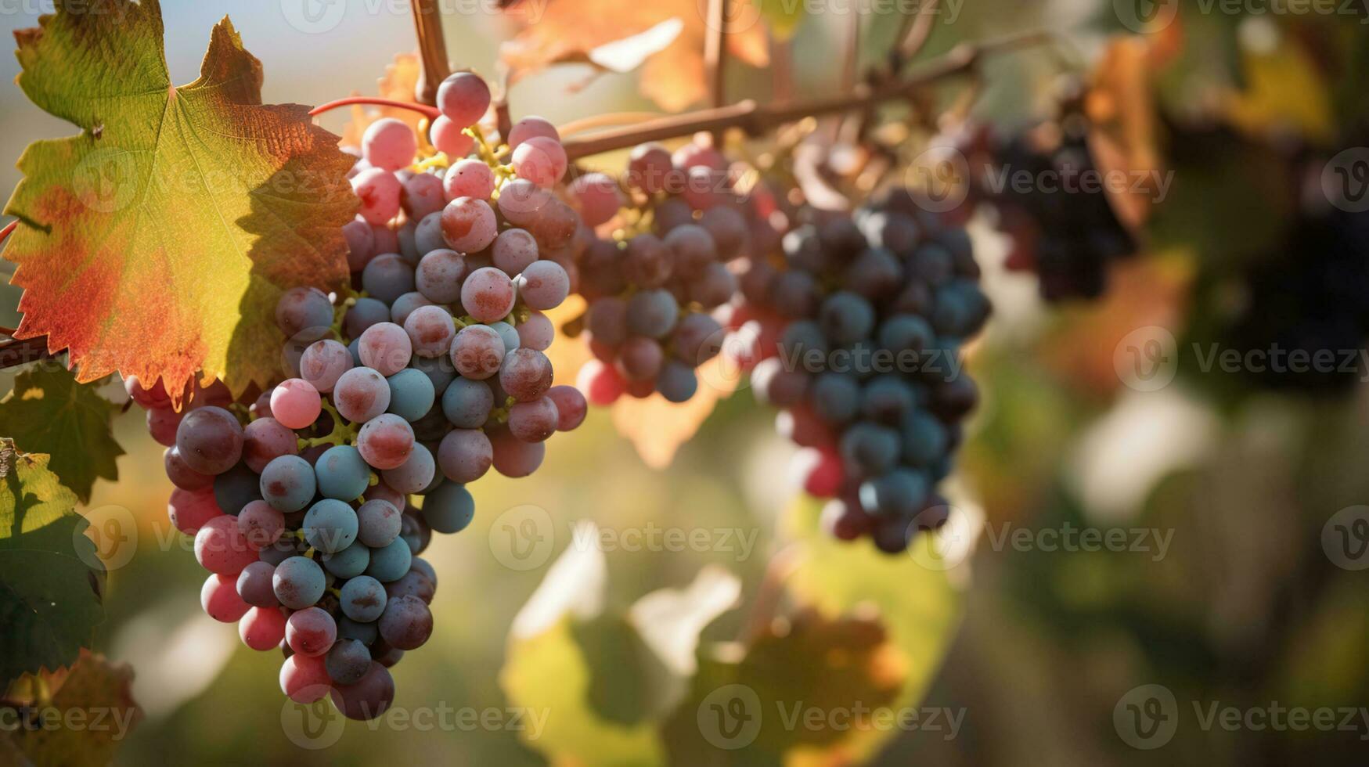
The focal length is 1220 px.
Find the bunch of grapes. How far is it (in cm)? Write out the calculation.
Location: (383, 407)
Endpoints: (263, 648), (526, 122)
Apparent size = sqrt((526 - 263)**2 + (648 - 122)**2) = 588 px
Physical size ~ 15.7 cm
Depth = focal length * physical size / apparent size = 1220 * 15.7 / 588 = 32.6 cm
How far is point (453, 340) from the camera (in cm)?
32.9
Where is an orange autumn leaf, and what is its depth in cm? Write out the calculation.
Location: (671, 418)
Endpoints: (630, 441), (734, 376)
Apparent size = sqrt((734 - 630)**2 + (441 - 376)**2) = 123 px
Physical size ~ 4.9 cm
Depth = focal length * physical size / apparent size = 1220 * 4.9 / 123 = 48.6 cm
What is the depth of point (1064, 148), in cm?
55.3
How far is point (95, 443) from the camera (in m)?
0.381
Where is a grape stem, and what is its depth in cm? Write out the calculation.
Location: (800, 109)
Endpoints: (566, 151), (1050, 36)
Apparent size = sqrt((1050 - 566)**2 + (151 - 36)**2) = 497 px
Physical size ~ 19.4 cm
Depth = focal length * physical size / apparent size = 1220 * 19.4 / 497 = 47.6 cm
